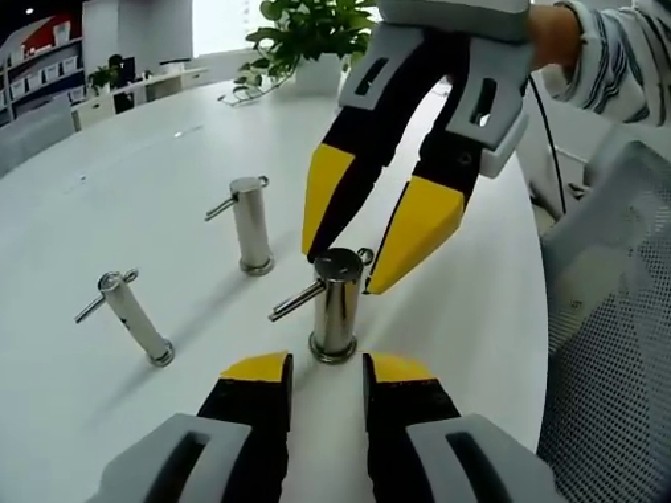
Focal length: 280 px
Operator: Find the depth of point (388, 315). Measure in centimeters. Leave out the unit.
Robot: 17.1
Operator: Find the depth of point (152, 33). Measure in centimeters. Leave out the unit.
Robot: 270.8
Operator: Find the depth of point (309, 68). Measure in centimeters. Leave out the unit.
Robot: 64.6
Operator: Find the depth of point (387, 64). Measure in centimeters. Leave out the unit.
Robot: 10.8
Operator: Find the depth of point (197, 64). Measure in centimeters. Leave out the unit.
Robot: 281.5
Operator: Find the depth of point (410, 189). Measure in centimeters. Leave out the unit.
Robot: 9.6
